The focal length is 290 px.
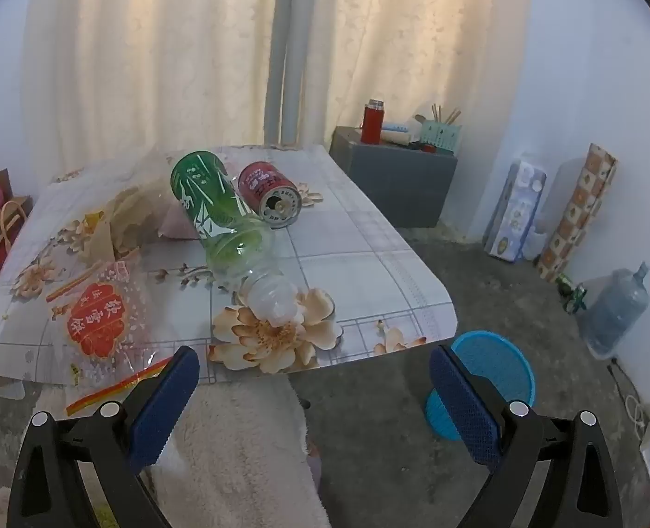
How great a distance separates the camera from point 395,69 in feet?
3.821

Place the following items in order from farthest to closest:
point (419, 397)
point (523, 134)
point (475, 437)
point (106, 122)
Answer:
1. point (523, 134)
2. point (106, 122)
3. point (419, 397)
4. point (475, 437)

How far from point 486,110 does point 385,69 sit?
1.804ft

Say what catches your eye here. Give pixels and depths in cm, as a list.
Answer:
- bottle (225,216): 25.4 cm
- blue basket (493,365): 64.1 cm
- red can (271,191): 34.4 cm
- tabletop (353,244): 37.4 cm

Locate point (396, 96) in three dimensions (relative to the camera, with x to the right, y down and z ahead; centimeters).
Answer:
(37.9, -87.0, 126.5)

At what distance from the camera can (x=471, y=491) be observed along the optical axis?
48.7cm

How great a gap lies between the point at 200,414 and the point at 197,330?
0.262ft

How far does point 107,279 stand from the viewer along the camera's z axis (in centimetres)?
21.3

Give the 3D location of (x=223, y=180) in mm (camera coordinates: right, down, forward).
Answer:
(-111, -93, 291)

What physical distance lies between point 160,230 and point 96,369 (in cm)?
19.0

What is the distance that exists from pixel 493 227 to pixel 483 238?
0.109 m

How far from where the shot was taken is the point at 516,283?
1.191 meters

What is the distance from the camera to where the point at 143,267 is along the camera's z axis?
0.290m

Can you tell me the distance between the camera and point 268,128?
1.026 metres

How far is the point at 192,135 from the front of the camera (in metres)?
1.018

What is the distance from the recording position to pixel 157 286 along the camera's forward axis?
270 millimetres

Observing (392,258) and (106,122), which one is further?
(106,122)

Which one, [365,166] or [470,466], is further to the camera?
[365,166]
